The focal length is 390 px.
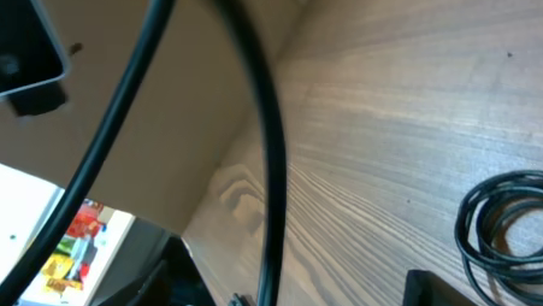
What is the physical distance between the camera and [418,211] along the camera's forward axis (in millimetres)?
439

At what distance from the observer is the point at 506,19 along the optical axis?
0.451 metres

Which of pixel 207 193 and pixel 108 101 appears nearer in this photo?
pixel 108 101

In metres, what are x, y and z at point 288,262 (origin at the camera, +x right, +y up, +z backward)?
(0.027, -0.166, -0.599)

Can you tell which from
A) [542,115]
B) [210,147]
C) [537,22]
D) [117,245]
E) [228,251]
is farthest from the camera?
[117,245]

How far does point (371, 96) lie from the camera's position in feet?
1.995

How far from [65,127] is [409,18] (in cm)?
74.2

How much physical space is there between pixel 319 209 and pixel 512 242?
29.0 cm

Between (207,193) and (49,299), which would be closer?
(207,193)

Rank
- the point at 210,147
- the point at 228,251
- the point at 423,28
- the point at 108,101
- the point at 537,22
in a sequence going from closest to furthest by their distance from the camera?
the point at 537,22, the point at 423,28, the point at 228,251, the point at 108,101, the point at 210,147

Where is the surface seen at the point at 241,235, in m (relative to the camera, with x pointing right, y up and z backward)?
(-0.056, -0.158, -0.757)

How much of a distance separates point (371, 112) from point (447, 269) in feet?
0.906

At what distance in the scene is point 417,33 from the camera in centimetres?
58.3

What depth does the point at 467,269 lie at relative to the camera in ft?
1.115

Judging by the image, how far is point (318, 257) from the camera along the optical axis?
0.547m

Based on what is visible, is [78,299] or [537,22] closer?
[537,22]

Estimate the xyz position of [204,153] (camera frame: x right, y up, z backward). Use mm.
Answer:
(-167, -1, -993)

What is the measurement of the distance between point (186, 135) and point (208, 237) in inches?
10.18

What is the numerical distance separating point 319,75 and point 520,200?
49.5cm

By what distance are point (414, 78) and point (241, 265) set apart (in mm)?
433

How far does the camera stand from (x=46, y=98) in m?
0.178

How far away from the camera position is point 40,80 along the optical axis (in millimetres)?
170

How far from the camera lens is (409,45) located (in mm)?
584
